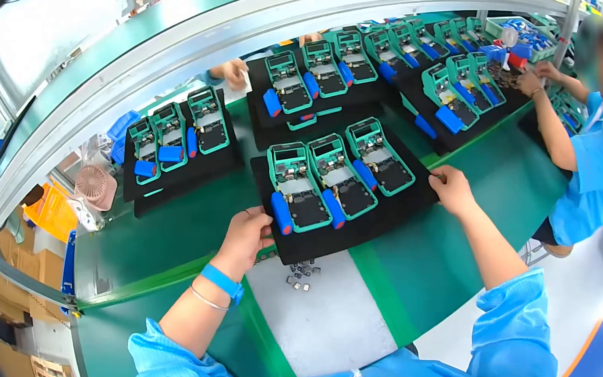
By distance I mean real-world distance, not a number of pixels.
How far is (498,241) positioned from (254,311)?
0.442 meters

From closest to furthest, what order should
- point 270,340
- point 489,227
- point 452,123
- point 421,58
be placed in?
point 489,227 < point 270,340 < point 452,123 < point 421,58

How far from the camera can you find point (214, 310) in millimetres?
298

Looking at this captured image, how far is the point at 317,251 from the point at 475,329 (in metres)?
0.301

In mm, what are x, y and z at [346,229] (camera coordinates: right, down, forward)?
(80, 74, 430)

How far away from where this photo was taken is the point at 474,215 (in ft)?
1.092

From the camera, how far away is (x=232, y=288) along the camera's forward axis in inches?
12.62

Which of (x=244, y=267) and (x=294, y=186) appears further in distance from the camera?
(x=294, y=186)

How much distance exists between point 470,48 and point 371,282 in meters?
0.888

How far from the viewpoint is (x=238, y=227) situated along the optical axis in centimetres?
35.7

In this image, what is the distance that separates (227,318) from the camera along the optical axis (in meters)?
0.412

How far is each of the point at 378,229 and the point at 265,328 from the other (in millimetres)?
275

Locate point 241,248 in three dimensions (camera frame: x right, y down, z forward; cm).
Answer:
(-8.8, 8.8, 34.4)

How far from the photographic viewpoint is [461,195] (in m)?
0.358

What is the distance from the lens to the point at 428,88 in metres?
0.491

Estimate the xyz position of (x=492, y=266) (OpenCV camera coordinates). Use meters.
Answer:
(0.297, 0.134, 0.288)

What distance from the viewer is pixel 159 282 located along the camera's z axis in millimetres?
432

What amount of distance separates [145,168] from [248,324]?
415mm

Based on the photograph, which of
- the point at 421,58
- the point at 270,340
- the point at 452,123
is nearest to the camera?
the point at 270,340

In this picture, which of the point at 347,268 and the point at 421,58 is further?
the point at 421,58

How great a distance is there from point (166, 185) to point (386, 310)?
1.762 ft

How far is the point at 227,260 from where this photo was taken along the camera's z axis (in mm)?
331

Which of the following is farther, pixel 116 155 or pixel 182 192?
pixel 116 155
